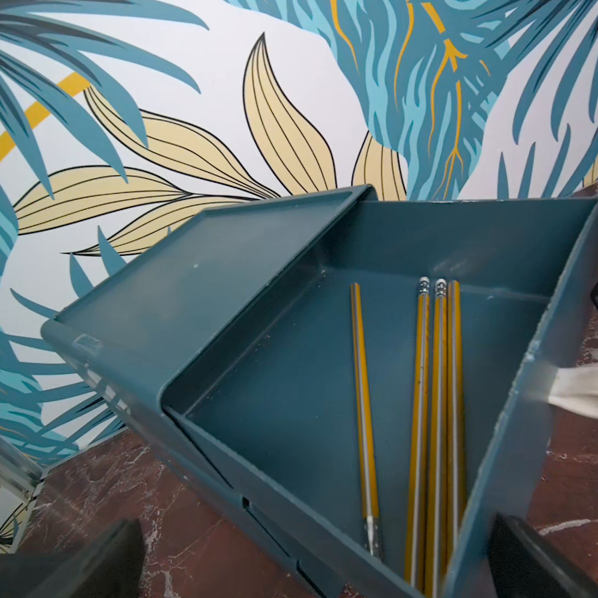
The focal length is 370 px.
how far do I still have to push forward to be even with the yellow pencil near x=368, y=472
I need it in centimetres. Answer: 6.2 cm
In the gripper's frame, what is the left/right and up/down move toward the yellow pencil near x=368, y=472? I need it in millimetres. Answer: 25 mm to the right, then 47 mm down
